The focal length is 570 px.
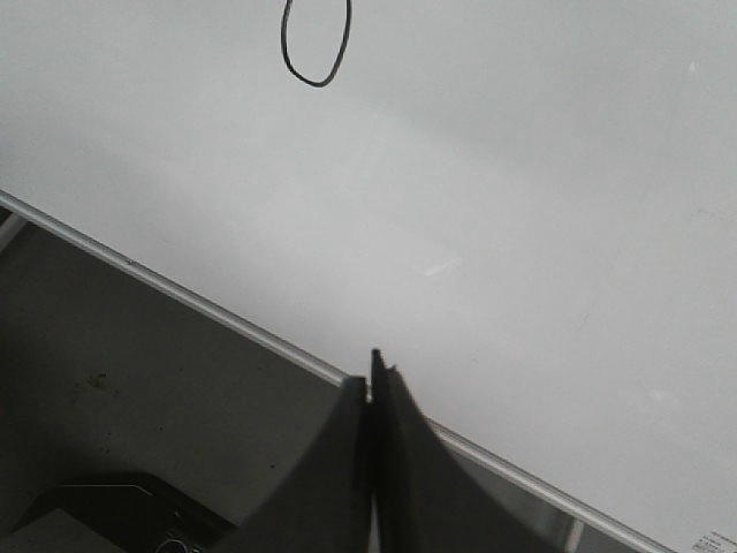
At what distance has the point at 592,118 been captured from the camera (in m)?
0.306

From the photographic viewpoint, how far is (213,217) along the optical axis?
453 mm

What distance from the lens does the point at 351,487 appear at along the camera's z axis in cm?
7.4

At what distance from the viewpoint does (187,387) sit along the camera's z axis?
1.161 meters

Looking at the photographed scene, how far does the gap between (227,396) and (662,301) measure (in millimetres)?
966

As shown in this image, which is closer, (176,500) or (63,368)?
(176,500)

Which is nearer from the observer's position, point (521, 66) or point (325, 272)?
point (521, 66)

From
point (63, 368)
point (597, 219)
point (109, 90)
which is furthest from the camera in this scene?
point (63, 368)

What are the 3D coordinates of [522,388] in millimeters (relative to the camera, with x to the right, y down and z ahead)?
(116, 93, 421)

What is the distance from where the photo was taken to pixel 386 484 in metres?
0.083

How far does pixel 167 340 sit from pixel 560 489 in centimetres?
93.0

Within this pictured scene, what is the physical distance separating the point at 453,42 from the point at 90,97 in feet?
0.940

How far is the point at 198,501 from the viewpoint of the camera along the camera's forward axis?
107.3 centimetres

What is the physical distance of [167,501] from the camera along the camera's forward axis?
39.60 inches

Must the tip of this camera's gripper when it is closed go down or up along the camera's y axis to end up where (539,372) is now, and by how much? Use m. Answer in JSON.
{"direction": "down", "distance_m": 0.046}

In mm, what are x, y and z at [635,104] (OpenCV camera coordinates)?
(139, -82, 295)

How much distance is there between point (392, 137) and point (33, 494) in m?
1.081

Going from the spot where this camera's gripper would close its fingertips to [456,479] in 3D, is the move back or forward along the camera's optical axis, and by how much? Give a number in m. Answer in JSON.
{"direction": "back", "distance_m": 0.041}

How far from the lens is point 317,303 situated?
0.459 m

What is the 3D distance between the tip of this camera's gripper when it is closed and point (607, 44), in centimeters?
25.1

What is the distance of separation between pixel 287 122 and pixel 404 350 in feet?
0.641

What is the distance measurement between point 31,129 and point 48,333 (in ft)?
2.766

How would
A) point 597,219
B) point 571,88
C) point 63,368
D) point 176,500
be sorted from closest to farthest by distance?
point 571,88 < point 597,219 < point 176,500 < point 63,368

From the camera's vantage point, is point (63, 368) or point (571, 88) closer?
point (571, 88)

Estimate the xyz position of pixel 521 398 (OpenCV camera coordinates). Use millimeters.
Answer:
(116, 100, 425)

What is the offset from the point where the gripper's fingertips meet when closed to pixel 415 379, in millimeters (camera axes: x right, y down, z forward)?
(38, 62, 344)

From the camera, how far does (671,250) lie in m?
0.325
